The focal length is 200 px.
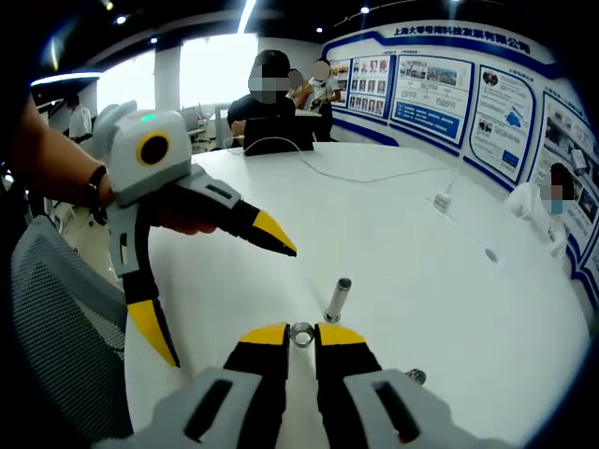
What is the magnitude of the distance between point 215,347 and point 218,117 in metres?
1.434

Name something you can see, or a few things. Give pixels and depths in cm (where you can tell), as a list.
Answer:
- spring (299, 333)
- pin (337, 299): 15.5 cm

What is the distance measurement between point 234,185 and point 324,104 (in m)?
2.181

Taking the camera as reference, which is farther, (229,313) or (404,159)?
(404,159)

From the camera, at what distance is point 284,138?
53.5cm

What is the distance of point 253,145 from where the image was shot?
1.764 feet

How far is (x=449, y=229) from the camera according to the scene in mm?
321

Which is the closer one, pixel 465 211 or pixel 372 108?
pixel 465 211

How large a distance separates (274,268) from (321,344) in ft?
0.515

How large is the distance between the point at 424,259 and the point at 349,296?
142 mm

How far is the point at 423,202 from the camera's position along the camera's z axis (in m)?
0.400

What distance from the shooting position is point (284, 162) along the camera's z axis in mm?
518

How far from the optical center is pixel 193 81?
109.72 inches

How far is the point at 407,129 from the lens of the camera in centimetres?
213.9

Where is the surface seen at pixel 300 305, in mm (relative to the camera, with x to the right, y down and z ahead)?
(-2, 77, 193)

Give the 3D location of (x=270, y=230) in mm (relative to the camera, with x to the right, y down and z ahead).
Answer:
(-28, 0, 164)

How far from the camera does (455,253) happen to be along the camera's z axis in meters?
0.266
